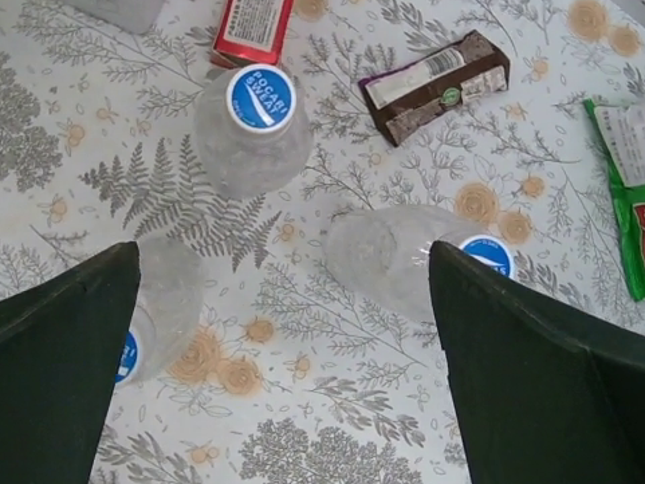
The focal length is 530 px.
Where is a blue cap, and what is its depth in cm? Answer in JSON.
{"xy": [262, 93], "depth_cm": 21.4}
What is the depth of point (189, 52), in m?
0.422
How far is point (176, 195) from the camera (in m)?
0.415
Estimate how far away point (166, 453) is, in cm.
40.5
